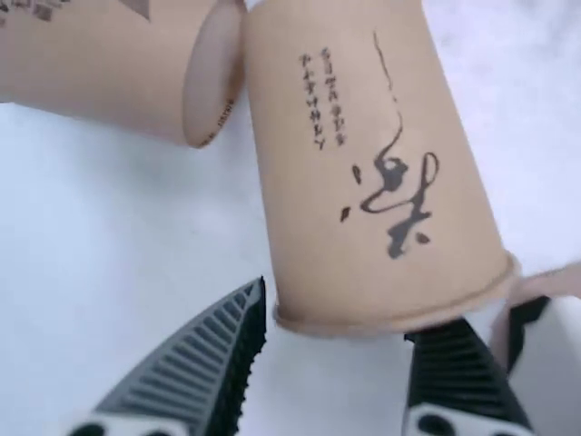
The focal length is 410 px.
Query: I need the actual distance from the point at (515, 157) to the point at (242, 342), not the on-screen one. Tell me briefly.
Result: Roughly 10.9 cm in a straight line.
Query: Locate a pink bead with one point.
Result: This image doesn't seem to have a pink bead in it.
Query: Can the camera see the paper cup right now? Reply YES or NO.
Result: YES.
